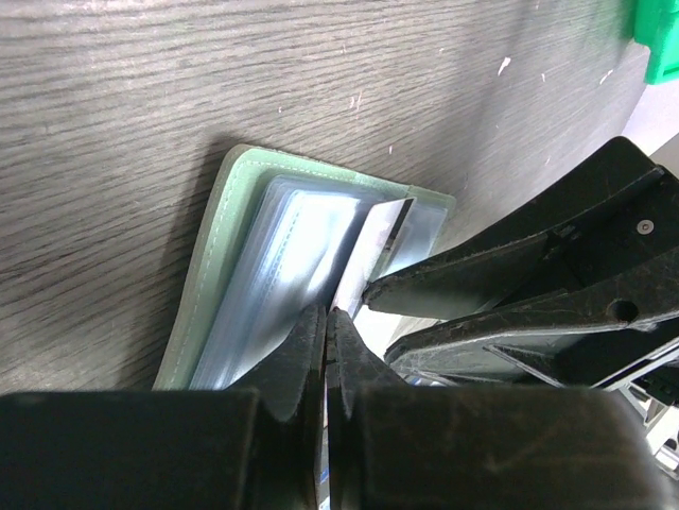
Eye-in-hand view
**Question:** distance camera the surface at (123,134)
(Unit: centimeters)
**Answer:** 8.3

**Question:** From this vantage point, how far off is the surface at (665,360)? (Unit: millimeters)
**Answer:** 177

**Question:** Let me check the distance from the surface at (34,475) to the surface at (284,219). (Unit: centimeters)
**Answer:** 8.9

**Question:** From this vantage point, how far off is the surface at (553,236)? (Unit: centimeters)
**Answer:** 18.1

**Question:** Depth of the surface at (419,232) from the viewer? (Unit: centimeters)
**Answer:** 20.6

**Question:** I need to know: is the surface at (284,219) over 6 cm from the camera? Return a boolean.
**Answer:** true

